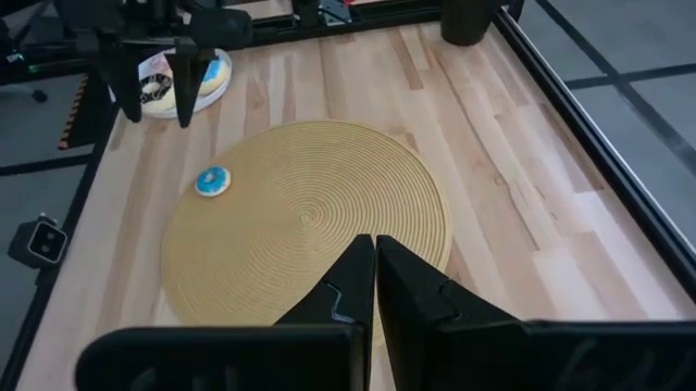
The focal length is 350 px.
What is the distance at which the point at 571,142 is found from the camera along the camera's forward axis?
0.506 meters

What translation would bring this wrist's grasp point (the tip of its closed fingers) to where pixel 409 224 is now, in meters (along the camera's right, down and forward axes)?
(0.068, 0.021, 0.336)

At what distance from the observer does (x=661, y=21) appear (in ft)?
6.899

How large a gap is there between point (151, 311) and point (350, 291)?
16.72 inches

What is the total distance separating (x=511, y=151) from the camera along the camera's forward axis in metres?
0.505

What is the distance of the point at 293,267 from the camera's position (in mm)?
423

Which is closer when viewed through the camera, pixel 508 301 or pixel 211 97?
pixel 508 301

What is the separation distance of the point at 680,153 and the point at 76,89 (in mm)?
3154

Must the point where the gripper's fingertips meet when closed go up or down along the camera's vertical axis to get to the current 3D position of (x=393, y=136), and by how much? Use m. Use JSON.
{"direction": "up", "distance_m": 0.105}

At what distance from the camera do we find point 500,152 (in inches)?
19.90

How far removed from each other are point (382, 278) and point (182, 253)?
0.417 meters

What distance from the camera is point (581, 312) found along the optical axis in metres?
0.370

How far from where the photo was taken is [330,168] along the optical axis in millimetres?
509

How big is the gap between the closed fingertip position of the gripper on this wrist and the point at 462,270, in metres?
0.330

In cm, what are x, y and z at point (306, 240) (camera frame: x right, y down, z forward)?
(-5.1, 6.0, 44.3)

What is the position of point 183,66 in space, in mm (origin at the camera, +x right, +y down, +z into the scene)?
(-150, -116, 321)

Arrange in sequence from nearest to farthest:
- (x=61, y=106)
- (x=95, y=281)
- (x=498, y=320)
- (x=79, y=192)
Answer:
(x=498, y=320)
(x=95, y=281)
(x=79, y=192)
(x=61, y=106)

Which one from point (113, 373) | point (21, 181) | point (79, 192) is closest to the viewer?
point (113, 373)

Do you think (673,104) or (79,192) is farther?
(673,104)

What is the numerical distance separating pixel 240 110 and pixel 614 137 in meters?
1.712

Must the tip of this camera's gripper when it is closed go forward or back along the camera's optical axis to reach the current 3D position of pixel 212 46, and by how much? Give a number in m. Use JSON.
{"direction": "forward", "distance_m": 0.200}

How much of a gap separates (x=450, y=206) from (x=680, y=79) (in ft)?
6.984

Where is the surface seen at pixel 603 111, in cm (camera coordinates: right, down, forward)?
(123.7, -39.5, 168.7)

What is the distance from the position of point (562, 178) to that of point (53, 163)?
7.088 feet

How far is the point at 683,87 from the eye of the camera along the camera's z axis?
5.725ft

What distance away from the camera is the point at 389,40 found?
2.266 ft

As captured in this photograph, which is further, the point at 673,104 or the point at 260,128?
the point at 673,104
